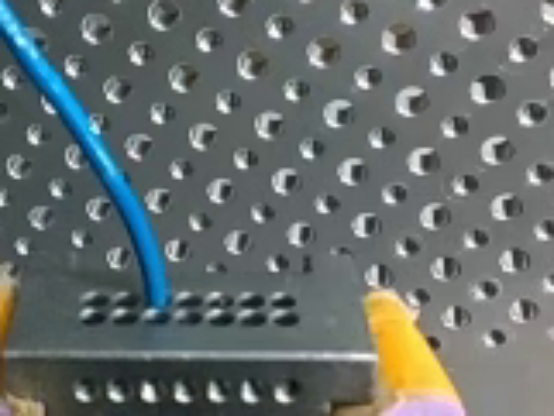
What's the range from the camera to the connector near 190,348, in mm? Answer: It's 114 millimeters away.
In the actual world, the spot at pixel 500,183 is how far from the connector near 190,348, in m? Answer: I get 0.203 meters.
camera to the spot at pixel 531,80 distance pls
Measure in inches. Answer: About 11.1 inches from the camera.
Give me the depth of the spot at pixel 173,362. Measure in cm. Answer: It's about 11.3 centimeters away.
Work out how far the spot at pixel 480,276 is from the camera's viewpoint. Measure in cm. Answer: About 32.3 centimeters.
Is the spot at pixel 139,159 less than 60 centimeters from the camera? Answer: yes
